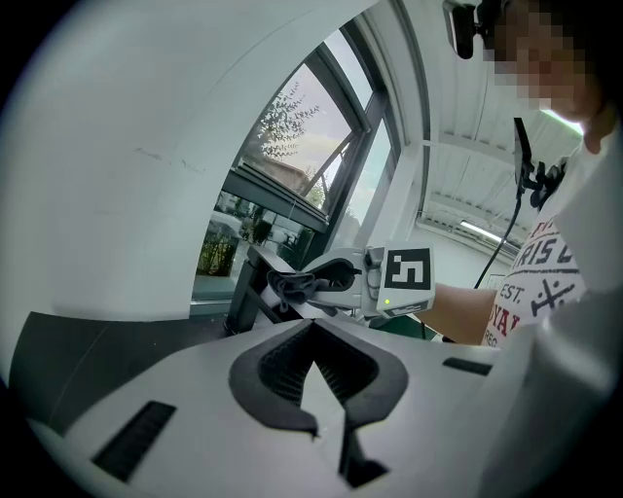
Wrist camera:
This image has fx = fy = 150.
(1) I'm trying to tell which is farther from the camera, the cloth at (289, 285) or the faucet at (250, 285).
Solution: the faucet
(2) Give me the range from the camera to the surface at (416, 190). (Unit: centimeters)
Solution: about 229.3 centimeters
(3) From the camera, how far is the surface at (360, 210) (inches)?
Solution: about 59.0 inches
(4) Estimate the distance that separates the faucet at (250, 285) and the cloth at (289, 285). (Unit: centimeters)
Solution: about 8.2 centimeters
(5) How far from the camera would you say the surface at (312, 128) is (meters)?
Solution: about 0.675 meters
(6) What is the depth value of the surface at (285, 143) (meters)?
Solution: about 0.607 meters
